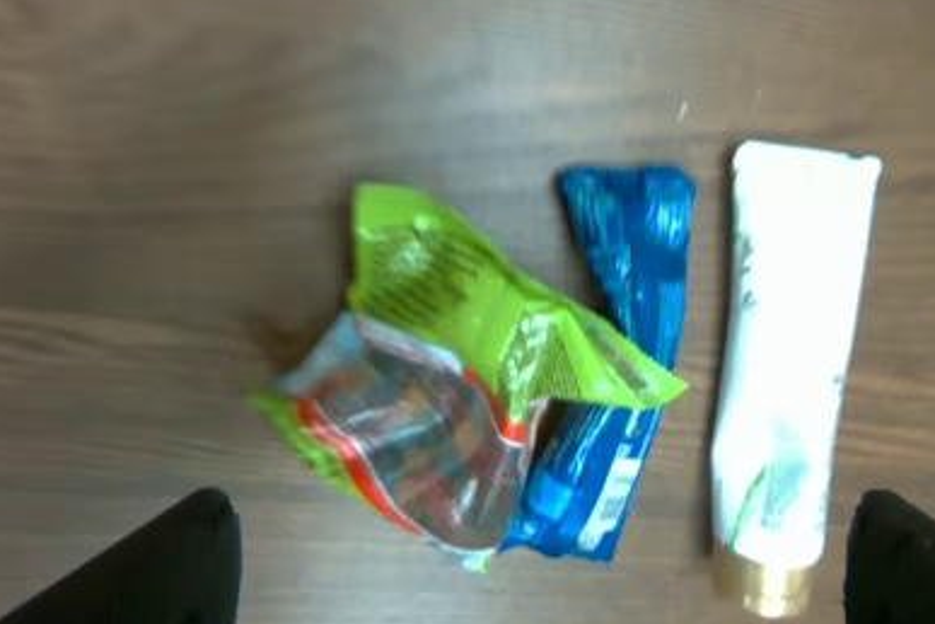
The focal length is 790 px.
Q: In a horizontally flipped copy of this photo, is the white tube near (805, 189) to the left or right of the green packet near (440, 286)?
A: Left.
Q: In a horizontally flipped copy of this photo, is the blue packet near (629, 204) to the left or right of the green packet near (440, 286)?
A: Left.
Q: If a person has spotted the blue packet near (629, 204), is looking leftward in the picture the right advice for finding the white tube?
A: No.
